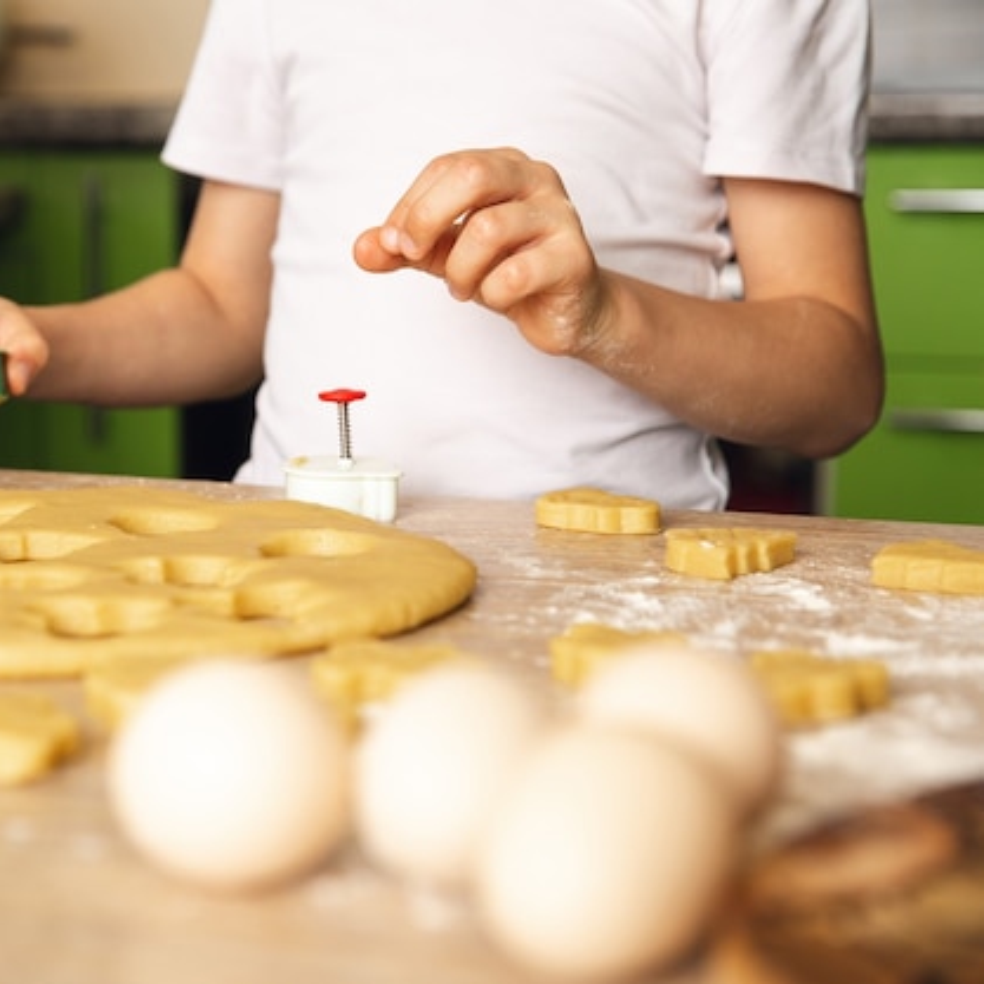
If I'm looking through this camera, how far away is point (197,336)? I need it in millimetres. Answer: roughly 1349mm
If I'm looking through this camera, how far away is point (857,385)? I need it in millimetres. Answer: roughly 1190mm
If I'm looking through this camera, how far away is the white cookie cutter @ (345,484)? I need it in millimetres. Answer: roughly 1022mm
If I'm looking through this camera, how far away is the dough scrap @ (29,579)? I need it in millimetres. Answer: roughly 901mm
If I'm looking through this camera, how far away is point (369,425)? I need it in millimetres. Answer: roughly 1224mm
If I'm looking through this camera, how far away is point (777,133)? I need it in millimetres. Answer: roughly 1175mm
